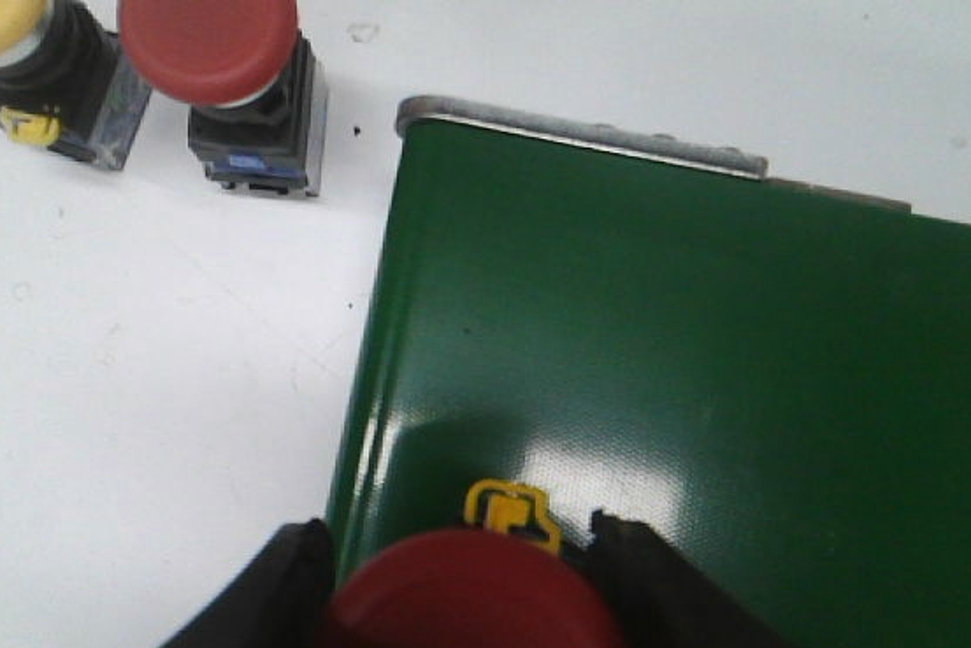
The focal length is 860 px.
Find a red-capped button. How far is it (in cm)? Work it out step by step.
Location: (202, 51)
Edge pixels: (129, 52), (290, 52)
Apparent size = 290 − 129 = 161 px
Actual size ≈ 3.4 cm
Depth = focal length × actual size ÷ apparent size = 860 × 3.4 ÷ 161 = 18.2 cm
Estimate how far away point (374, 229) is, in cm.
26.1
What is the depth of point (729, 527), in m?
0.185
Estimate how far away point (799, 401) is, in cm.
18.7
